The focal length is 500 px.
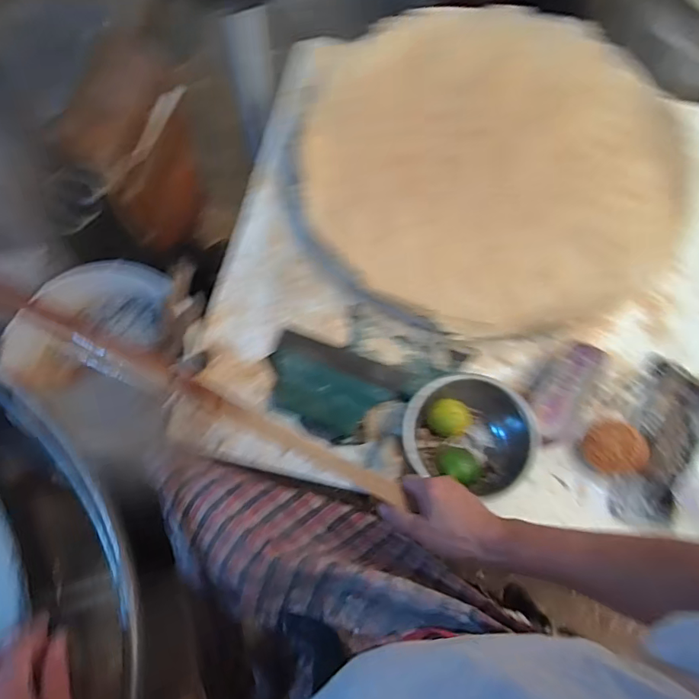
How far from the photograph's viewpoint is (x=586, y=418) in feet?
2.24

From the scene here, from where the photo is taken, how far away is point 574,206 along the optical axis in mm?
847

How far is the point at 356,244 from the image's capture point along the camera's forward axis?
32.23 inches

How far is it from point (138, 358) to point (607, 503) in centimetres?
70.7

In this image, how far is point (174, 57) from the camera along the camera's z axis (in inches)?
51.86

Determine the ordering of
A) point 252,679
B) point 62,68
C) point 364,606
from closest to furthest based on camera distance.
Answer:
1. point 364,606
2. point 252,679
3. point 62,68

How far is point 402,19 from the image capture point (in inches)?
35.91

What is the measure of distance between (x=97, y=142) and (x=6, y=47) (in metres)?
0.32

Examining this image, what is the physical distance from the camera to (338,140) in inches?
32.05

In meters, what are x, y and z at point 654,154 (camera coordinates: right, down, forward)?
(0.469, -0.297, 0.827)

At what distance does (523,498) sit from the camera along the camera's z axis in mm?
675

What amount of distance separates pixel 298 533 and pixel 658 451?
480 mm

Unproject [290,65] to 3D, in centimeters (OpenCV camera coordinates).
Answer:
(-11.7, -53.7, 100.1)

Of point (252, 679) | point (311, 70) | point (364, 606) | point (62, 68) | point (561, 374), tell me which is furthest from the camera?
point (62, 68)

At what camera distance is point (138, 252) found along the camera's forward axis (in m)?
1.24

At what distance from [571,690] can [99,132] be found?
1265mm

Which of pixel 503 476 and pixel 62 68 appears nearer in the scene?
pixel 503 476

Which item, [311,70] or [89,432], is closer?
[89,432]

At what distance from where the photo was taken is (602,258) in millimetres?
809

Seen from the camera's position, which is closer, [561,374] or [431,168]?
[561,374]

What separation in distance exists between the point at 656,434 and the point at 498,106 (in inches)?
22.88

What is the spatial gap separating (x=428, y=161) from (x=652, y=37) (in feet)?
3.54

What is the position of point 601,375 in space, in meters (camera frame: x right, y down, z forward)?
(0.352, 0.039, 0.717)
